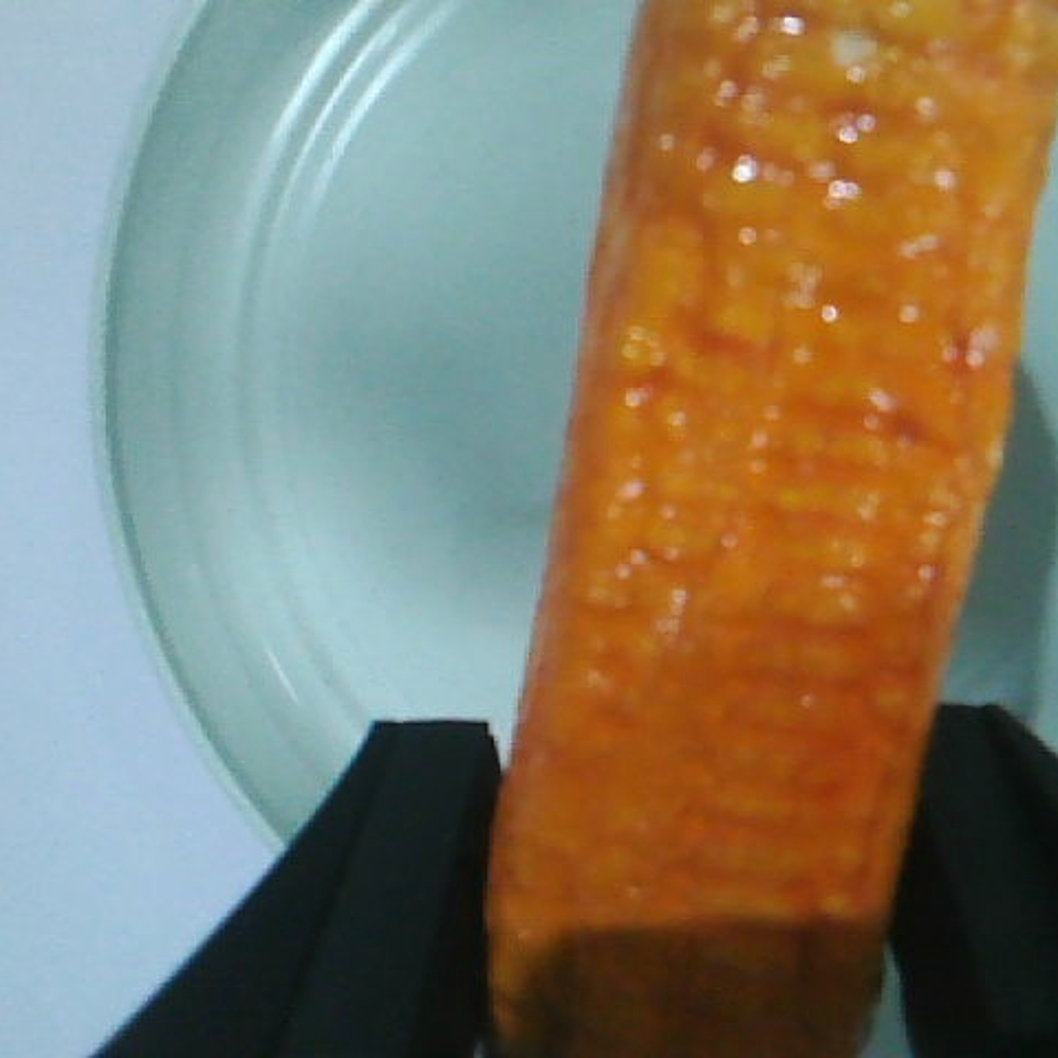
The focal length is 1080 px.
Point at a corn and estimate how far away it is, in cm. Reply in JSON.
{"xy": [823, 192], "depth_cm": 8.4}
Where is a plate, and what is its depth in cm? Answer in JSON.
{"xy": [347, 276], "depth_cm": 18.6}
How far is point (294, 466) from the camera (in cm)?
19.1
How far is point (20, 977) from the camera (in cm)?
23.3
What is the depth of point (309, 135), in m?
0.182
